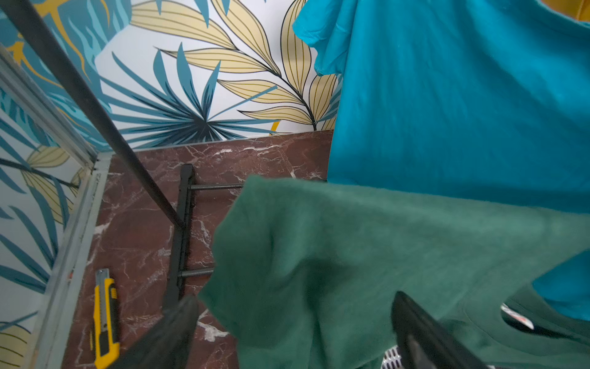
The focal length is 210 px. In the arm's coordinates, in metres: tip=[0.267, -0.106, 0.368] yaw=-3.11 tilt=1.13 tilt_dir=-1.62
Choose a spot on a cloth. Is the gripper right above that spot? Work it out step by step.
Cloth: pixel (464, 112)
Going straight down, the gripper lands at: (263, 341)
Error right in the image ~ 0.198 m
Error up in the image ~ 0.187 m
Image right, in the arm's axes = (cos(yaw), sin(yaw)) = (cos(-3.11), sin(-3.11)) = (-1.000, -0.032)
Image up, in the arm's axes = (-sin(yaw), cos(yaw)) = (0.032, -1.000)
Move = error right * image right + error up * image up = 0.198 * (-1.000, -0.032) + 0.187 * (0.032, -1.000) = (-0.192, -0.193) m
Target = tip + move = (0.267, -0.106) + (-0.192, -0.193) = (0.075, -0.299) m
Distance to move = sqrt((-0.192)**2 + (-0.193)**2) = 0.272 m
Lined up (within 0.02 m)? 0.272 >= 0.02, so no
